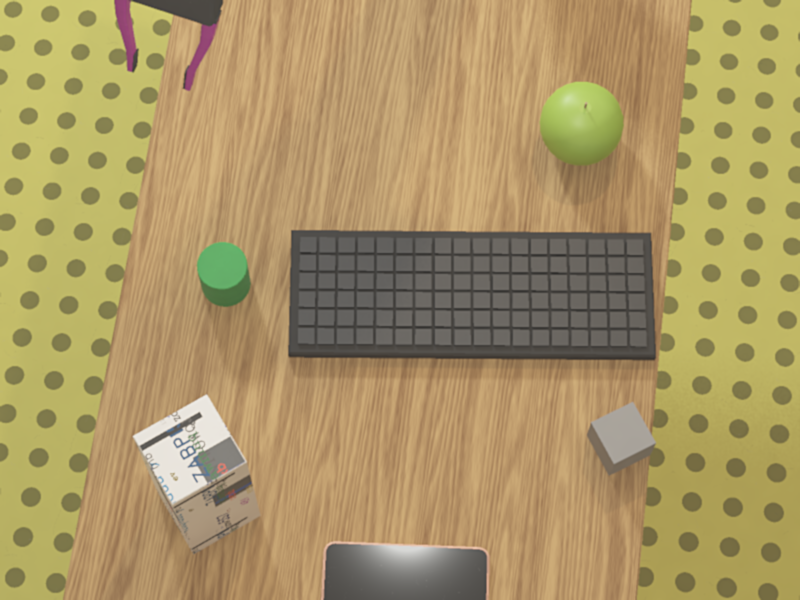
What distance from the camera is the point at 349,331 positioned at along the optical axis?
1.940 metres

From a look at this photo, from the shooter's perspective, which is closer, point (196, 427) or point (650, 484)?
point (196, 427)

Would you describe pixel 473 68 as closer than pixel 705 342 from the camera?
Yes

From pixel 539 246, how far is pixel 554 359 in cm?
11.4

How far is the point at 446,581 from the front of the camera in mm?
1868

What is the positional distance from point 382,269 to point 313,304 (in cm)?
7.7

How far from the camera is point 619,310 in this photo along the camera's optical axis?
1.952 meters

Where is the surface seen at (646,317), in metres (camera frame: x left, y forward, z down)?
(-0.241, 1.950, 0.017)

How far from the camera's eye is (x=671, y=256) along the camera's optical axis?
2987mm

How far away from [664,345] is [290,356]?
43.87 inches

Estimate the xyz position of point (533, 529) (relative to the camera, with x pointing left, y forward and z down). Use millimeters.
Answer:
(-127, 1893, 218)

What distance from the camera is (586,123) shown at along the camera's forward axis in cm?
195.2

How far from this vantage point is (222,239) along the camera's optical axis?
198.9 centimetres

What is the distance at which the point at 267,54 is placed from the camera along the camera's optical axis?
205.8 cm

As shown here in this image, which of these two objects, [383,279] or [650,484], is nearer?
[383,279]

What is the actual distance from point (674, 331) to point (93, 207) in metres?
0.890

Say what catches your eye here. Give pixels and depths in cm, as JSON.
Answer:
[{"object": "cylinder", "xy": [223, 274], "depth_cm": 192.1}, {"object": "box", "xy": [199, 473], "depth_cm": 170.4}]

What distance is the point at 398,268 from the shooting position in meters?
1.962
